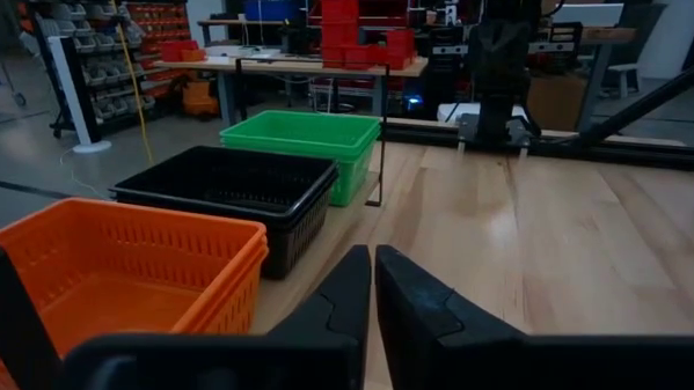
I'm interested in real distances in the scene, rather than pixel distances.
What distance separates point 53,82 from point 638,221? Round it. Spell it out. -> one hundred sixty-eight inches
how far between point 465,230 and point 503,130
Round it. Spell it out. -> twelve inches
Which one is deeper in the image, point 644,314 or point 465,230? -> point 465,230
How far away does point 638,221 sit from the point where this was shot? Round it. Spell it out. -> eighteen inches
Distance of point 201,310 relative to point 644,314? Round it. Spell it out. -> fourteen inches
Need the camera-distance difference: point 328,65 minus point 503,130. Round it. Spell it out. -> sixty-three inches
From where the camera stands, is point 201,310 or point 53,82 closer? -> point 201,310
